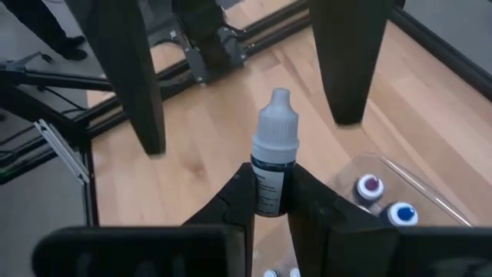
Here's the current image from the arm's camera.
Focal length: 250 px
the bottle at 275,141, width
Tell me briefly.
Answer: I'd estimate 16 millimetres.
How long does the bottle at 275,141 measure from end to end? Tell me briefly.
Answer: Around 50 millimetres long.
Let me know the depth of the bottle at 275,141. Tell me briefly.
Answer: Maybe 92 millimetres.
